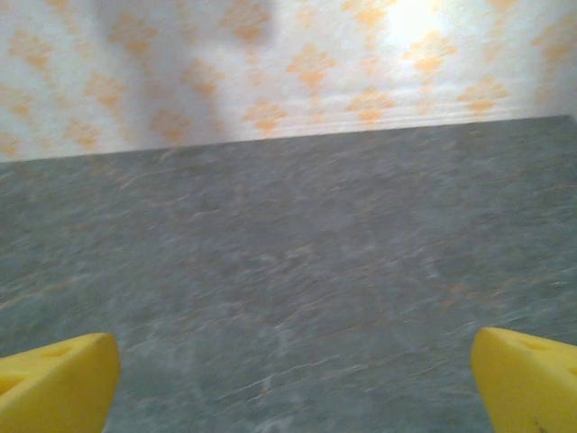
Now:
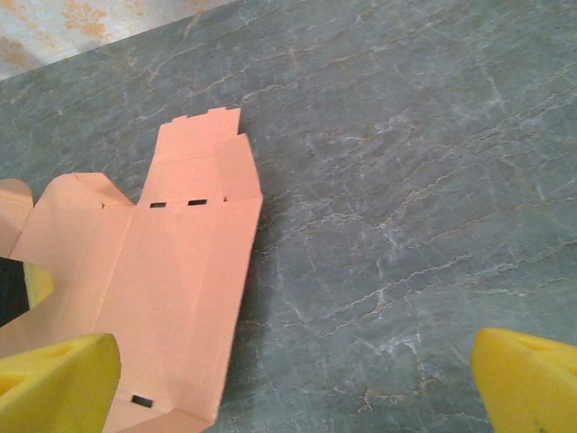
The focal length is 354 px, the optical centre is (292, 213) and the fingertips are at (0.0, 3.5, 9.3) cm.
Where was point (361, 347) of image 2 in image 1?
[241, 427]
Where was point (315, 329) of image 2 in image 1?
[209, 408]
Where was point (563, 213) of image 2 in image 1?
[402, 331]
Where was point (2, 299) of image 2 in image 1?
out of view
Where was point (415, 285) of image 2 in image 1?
[293, 376]
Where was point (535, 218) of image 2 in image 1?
[384, 333]
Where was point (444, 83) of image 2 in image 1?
[339, 229]
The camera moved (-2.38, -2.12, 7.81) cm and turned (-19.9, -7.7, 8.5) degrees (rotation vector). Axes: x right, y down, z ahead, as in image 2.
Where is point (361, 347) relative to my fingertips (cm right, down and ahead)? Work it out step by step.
In image 1: (241, 427)
Lens distortion: small
Corrected for the turn = (241, 427) rotated by (19.9, 7.7, -8.5) degrees = (312, 284)
Parallax in y = 284 - 347 = -63 px
Pixels from centre = 284 - 213 = 71 px
Depth = (focal length * move down - pixels from centre * move ahead) / parallax = (354 * (-2.12) - 71 * 7.81) / (-63) = (-750.48 - 554.51) / (-63) = -1304.99 / (-63) = 20.7 cm
Right of the camera = (x - centre x) * depth / focal length = (361 - 292) * 20.7 / 354 = 4.0 cm
Down from the camera = (y - centre y) * depth / focal length = (347 - 213) * 20.7 / 354 = 7.8 cm
From the fingertips = (right, down, depth) - fingertips = (4.0, 7.8, 20.7) - (0.0, 3.5, 9.3) = (4.0, 4.3, 11.4) cm
Would closing now pinch that exact spot? no
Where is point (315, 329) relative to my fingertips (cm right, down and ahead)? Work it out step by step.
In image 1: (209, 408)
Lens distortion: small
Corrected for the turn = (209, 408) rotated by (19.9, 7.7, -8.5) degrees = (282, 272)
Parallax in y = 272 - 329 = -57 px
Pixels from centre = 272 - 213 = 59 px
Depth = (focal length * move down - pixels from centre * move ahead) / parallax = (354 * (-2.12) - 59 * 7.81) / (-57) = (-750.48 - 460.79) / (-57) = -1211.27 / (-57) = 21.3 cm
Right of the camera = (x - centre x) * depth / focal length = (315 - 292) * 21.3 / 354 = 1.4 cm
Down from the camera = (y - centre y) * depth / focal length = (329 - 213) * 21.3 / 354 = 7.0 cm
From the fingertips = (right, down, depth) - fingertips = (1.4, 7.0, 21.3) - (0.0, 3.5, 9.3) = (1.4, 3.5, 12.0) cm
Would closing now pinch that exact spot? no
